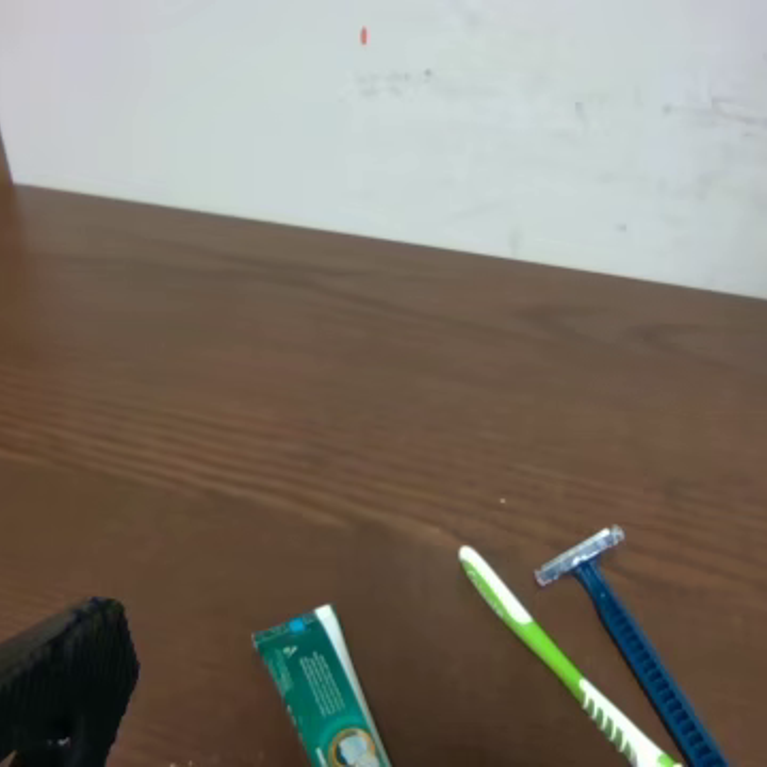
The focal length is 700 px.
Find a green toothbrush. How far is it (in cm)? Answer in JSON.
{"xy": [625, 736], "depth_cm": 24.5}
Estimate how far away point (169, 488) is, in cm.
34.4
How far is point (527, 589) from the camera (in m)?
0.310
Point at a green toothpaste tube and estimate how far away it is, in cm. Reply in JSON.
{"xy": [303, 650], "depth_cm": 26.4}
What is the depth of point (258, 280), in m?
0.542
